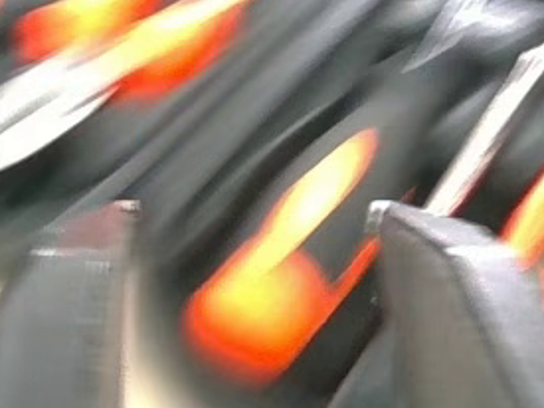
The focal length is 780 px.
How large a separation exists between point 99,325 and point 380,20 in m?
0.14

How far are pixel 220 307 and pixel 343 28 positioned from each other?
8.4cm

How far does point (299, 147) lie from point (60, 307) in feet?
0.31

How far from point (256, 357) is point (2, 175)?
63 mm

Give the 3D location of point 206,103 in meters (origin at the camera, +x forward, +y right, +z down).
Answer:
(0.163, -0.014, -0.021)

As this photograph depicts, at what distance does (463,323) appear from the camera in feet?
0.25

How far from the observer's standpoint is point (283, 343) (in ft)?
0.43

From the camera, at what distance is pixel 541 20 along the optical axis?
0.21m

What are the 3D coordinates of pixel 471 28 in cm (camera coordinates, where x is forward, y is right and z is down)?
(20.2, 5.0, -4.4)

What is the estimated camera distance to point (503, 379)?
69 millimetres

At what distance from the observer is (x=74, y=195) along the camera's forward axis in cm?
15.6

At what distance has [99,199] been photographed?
156 millimetres

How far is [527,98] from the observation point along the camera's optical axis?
18.8cm

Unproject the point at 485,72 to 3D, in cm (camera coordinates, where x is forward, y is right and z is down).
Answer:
(19.3, 5.1, -3.2)

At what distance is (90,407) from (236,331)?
69 millimetres

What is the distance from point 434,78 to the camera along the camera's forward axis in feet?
0.61

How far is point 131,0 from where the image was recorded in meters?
0.18

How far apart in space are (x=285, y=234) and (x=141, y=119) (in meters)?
0.04
